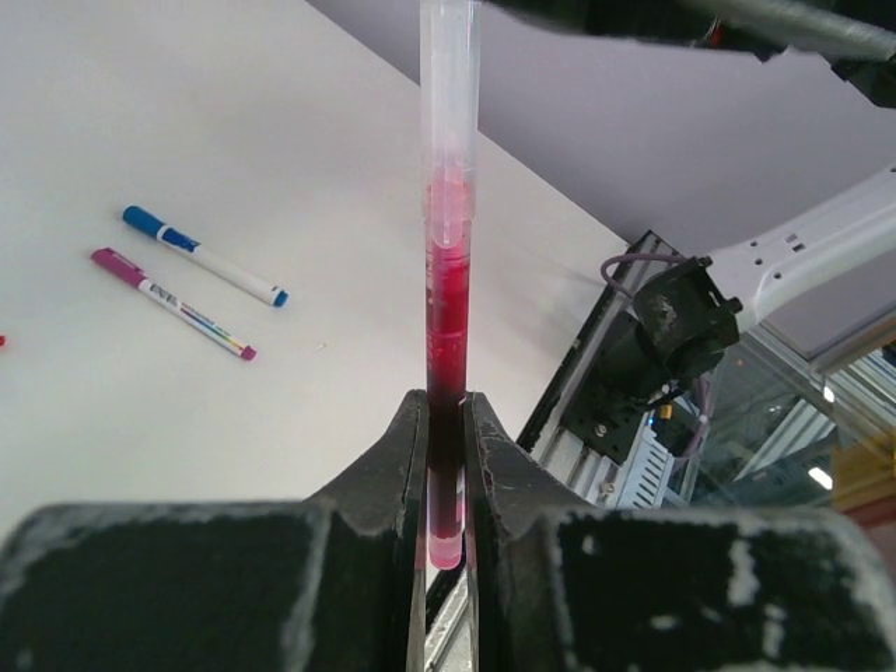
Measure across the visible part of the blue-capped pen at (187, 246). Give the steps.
Actual span ~ 14.6 cm
Edges: (124, 210), (285, 302)
Span in the image = sqrt((285 - 124)**2 + (302 - 210)**2) = 185 px
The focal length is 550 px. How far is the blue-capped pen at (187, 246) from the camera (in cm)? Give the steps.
Distance from the camera = focal length * actual span / span in the image = 550 * 14.6 / 185 = 43.4 cm
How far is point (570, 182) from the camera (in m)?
0.797
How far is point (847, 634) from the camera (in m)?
0.030
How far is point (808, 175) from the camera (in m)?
0.658
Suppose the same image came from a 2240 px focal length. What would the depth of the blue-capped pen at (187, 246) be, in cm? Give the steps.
Distance from the camera = focal length * actual span / span in the image = 2240 * 14.6 / 185 = 176.8 cm
